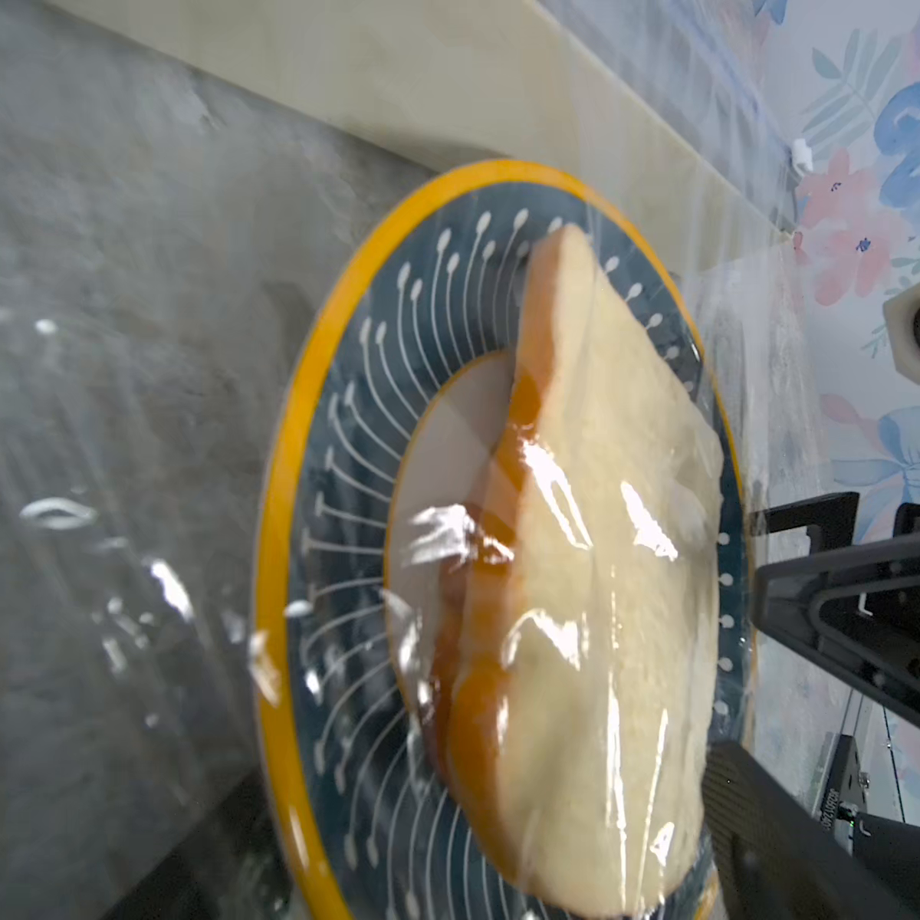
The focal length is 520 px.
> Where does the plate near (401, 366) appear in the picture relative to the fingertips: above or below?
The plate near (401, 366) appears above the fingertips in the picture.
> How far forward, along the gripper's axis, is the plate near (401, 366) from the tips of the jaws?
The plate near (401, 366) is 42 millimeters ahead.
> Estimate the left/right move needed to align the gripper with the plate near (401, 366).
It's 23 millimeters to the left.
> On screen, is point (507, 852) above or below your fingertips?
Point (507, 852) appears below the fingertips in the image.
